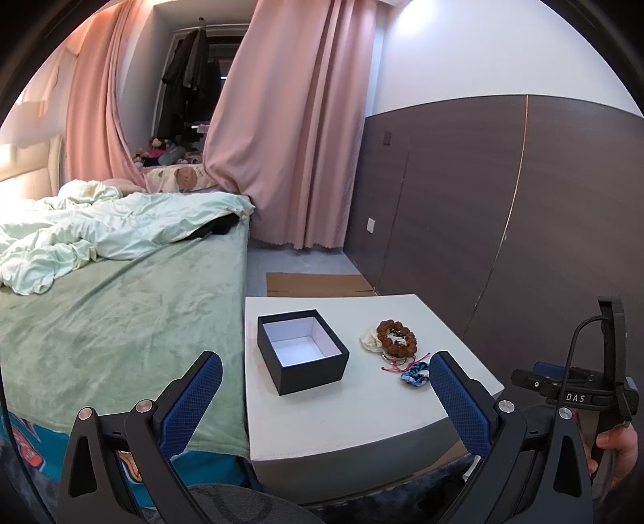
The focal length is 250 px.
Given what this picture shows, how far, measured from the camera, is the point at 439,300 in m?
1.010

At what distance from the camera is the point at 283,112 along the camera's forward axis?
1.429m

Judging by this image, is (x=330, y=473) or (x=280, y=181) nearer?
(x=330, y=473)

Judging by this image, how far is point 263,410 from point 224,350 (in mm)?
134

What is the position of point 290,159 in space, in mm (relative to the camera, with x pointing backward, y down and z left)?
(-1599, -854, 240)

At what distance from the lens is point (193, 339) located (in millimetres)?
378

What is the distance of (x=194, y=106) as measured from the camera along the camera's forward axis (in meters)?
1.653

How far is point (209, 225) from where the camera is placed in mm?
832

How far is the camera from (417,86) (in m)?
1.052

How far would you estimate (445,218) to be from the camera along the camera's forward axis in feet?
3.165

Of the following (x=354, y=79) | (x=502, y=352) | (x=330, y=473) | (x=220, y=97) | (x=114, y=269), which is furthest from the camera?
(x=354, y=79)

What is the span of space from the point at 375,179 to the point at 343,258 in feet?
2.332

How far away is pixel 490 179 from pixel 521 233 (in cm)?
24.4

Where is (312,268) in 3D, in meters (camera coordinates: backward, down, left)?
(-1.770, -0.082, 0.084)

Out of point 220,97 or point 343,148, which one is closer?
point 220,97

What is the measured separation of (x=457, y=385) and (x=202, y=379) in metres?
0.104

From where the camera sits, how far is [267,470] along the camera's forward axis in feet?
0.772
